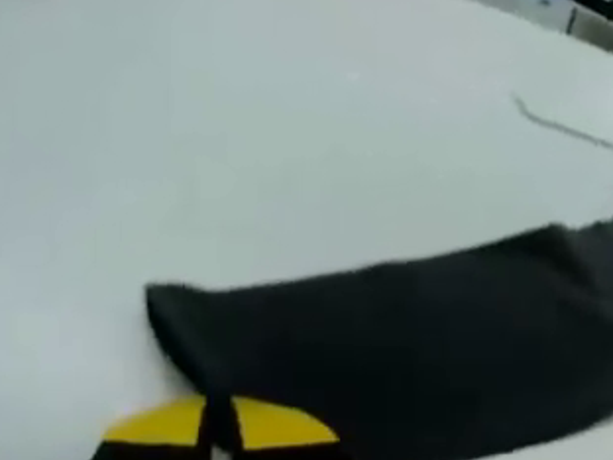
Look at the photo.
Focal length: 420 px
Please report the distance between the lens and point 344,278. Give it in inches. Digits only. 7.8
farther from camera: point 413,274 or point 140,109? point 140,109
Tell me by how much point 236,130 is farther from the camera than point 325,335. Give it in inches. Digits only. 4.8
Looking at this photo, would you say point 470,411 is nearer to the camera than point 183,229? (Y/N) Y.
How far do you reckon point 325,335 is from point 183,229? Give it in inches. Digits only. 3.8
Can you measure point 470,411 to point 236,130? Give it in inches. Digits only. 9.1
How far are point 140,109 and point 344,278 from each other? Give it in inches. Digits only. 8.3
